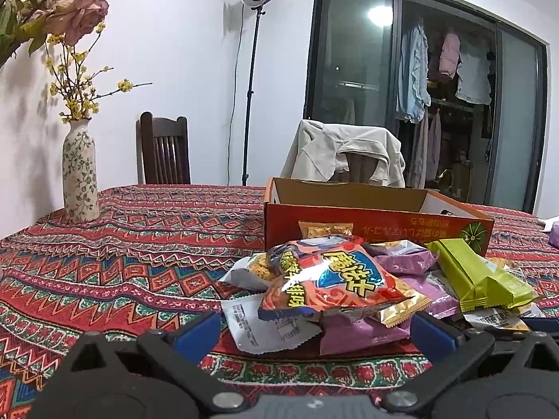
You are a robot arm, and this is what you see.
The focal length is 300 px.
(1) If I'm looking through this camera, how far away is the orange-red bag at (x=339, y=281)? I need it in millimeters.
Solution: 205 mm
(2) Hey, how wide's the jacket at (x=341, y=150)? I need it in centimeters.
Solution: 25.0 cm
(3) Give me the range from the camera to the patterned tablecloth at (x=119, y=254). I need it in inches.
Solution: 12.2 in
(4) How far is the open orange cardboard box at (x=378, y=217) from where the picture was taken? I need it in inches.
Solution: 14.0 in
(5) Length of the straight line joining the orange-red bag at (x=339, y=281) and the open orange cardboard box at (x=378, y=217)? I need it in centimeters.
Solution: 17.1 cm
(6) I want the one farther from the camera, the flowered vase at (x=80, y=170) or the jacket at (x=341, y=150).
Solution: the jacket
